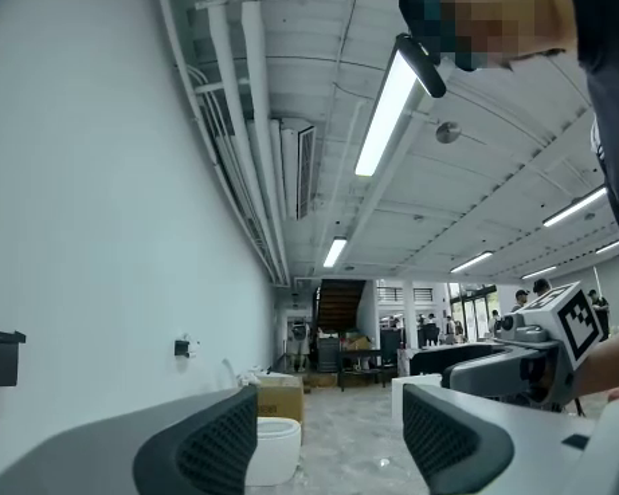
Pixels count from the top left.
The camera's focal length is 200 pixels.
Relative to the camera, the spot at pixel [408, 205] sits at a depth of 9 feet.
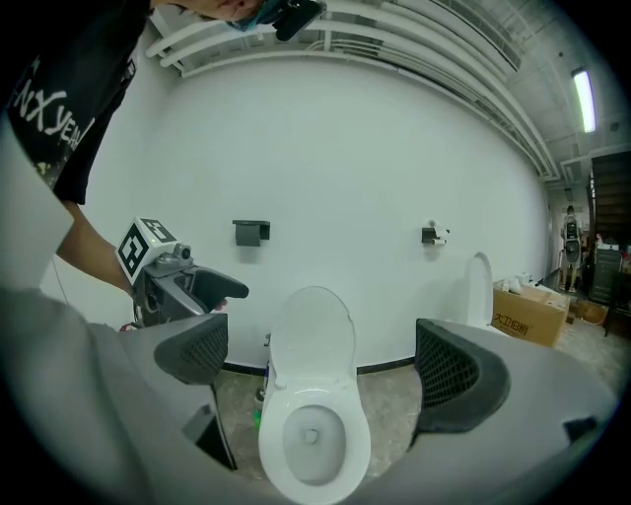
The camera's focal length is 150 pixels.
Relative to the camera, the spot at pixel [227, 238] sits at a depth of 3 feet.
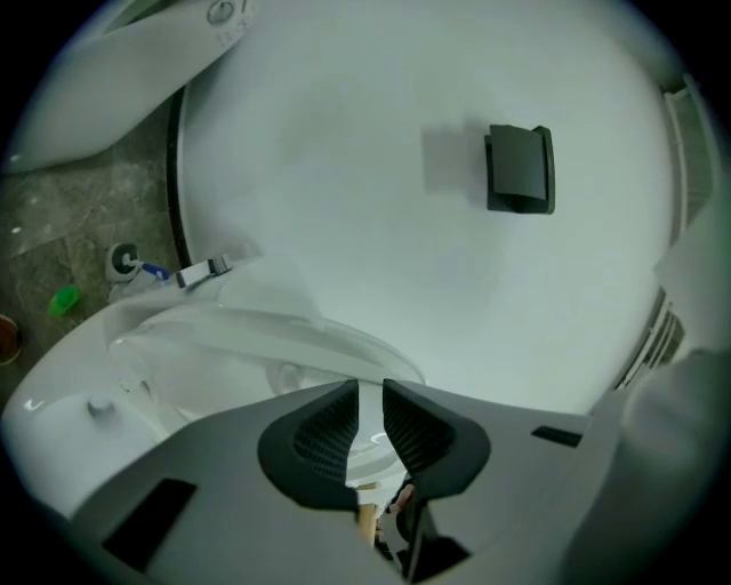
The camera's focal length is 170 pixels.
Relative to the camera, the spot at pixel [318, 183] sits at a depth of 1 foot.
